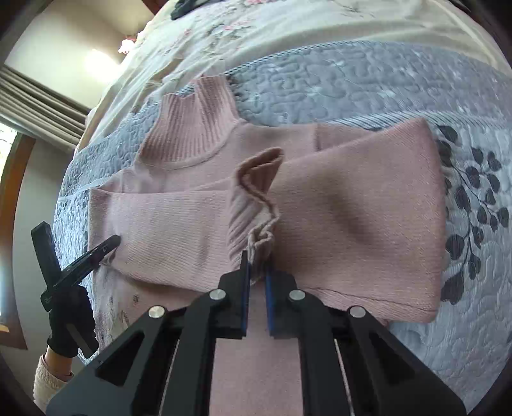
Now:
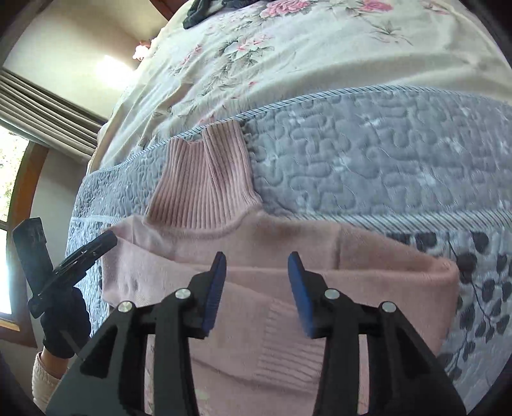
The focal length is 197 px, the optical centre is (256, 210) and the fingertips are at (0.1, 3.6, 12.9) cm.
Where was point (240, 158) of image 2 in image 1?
[227, 98]
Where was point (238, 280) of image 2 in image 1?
[226, 186]
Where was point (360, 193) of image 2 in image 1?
[331, 106]
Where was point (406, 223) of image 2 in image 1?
[375, 120]
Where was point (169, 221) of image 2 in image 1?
[160, 157]
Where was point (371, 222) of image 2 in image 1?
[343, 123]
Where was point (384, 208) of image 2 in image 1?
[353, 113]
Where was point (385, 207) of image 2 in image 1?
[354, 112]
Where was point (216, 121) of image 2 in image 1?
[206, 76]
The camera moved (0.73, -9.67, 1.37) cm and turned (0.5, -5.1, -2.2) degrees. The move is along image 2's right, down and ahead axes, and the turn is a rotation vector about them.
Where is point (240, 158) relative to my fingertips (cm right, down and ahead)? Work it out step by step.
Match in image 1: (227, 98)
Lens distortion: too large to triangulate
Depth by eye ≈ 24.2 cm
Right of the camera ≈ -2.1 cm
Down from the camera ≈ -6.5 cm
From the fingertips = (right, down, depth) - fingertips = (-2.1, -6.5, 24.2) - (0.1, 3.6, 12.9) = (-2.2, -10.1, 11.3) cm
Would the fingertips close on that exact spot? no
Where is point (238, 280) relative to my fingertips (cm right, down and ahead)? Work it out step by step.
Match in image 1: (226, 186)
Lens distortion: small
With the camera's turn undone = (226, 186) rotated by (-0.5, 5.1, 2.2) degrees = (245, 187)
Parallax in y = 187 - 280 = -93 px
Pixels from centre = 187 - 210 = -23 px
Depth = (focal length · move down - pixels from centre · move ahead) / parallax = (197 · (-9.67) - (-23) · 1.37) / (-93) = (-1904.99 - (-31.51)) / (-93) = -1873.48 / (-93) = 20.1 cm
Right of the camera ≈ -2.0 cm
Down from the camera ≈ 7.5 cm
From the fingertips = (right, down, depth) - fingertips = (-2.0, 7.5, 20.1) - (0.1, 3.6, 12.9) = (-2.1, 3.9, 7.2) cm
Would the fingertips close on that exact spot? no
